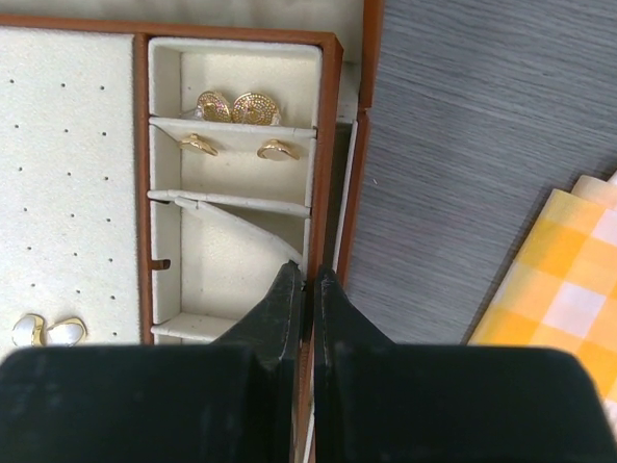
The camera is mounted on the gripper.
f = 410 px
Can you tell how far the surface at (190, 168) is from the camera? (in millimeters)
about 146 mm
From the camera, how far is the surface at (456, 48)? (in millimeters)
about 211 mm
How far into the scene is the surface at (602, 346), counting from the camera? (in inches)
about 8.5 in
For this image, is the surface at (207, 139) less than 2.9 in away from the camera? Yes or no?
no
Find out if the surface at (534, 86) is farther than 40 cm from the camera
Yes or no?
no
